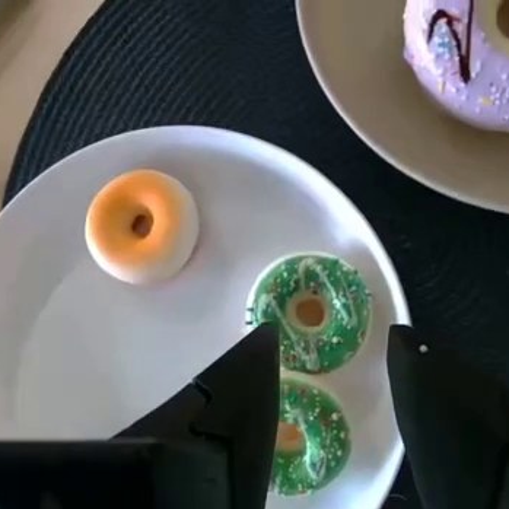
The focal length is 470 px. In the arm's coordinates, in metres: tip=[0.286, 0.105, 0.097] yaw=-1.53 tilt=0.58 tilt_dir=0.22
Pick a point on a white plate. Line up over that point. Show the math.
White plate: at (48, 336)
Where the gripper would land: (348, 360)
Gap right in the image: about -0.138 m
Gap up in the image: about 0.012 m
Image right, in the arm's axes = (cos(yaw), sin(yaw)) = (cos(-1.53), sin(-1.53)) = (0.041, -0.999)
Image up, in the arm's axes = (-sin(yaw), cos(yaw)) = (0.999, 0.041)
Move = gap right * image right + gap up * image up = -0.138 * (0.041, -0.999) + 0.012 * (0.999, 0.041) = (0.006, 0.138) m
Target = tip + move = (0.286, 0.105) + (0.006, 0.138) = (0.292, 0.243) m
Distance to move = sqrt(0.006^2 + 0.138^2) = 0.138 m
Lined up to begin with (within 0.02 m)? 0.138 >= 0.02, so no
